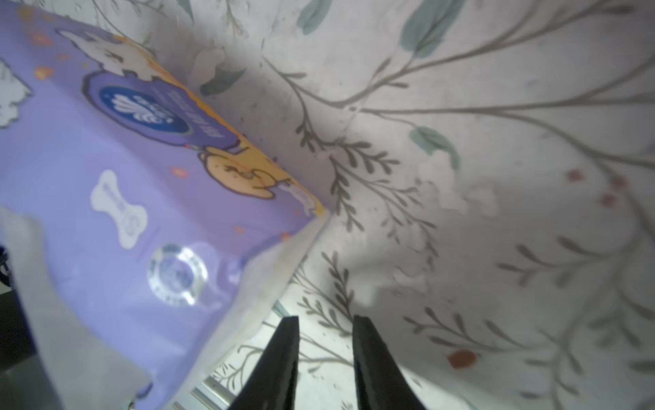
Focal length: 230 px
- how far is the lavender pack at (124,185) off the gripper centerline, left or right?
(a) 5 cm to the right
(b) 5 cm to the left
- b
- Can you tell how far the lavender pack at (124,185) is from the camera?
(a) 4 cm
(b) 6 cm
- b
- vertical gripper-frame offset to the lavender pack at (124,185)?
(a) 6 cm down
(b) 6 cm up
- b
